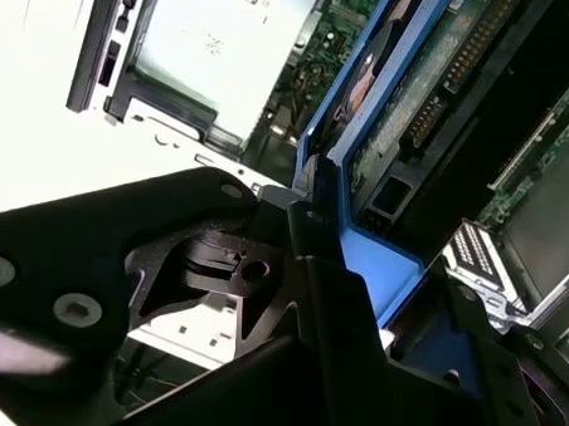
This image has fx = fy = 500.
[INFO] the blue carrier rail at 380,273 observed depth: 13cm
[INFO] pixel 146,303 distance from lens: 10cm
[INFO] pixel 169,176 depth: 11cm
